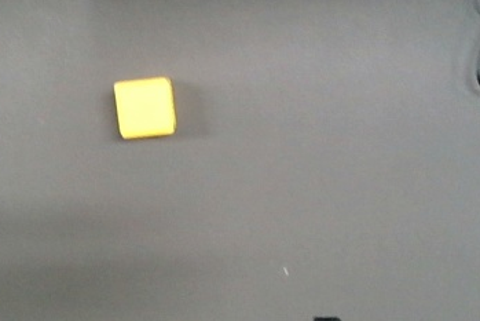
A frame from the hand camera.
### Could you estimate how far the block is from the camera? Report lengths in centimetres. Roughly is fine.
About 50 centimetres.

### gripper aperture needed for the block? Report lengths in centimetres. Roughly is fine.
Around 6 centimetres, I'd say.

